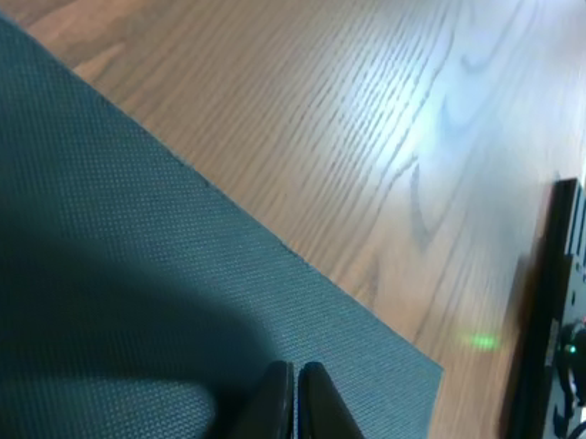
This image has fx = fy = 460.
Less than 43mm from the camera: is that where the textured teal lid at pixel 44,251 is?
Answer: no
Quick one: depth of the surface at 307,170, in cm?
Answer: Roughly 25cm from the viewpoint.
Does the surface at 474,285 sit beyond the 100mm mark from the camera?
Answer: yes
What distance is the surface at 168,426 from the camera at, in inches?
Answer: Its depth is about 3in.
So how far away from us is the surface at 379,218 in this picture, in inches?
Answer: Its depth is about 11in.
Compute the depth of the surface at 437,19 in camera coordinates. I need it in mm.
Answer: The surface at 437,19 sits about 370mm away.
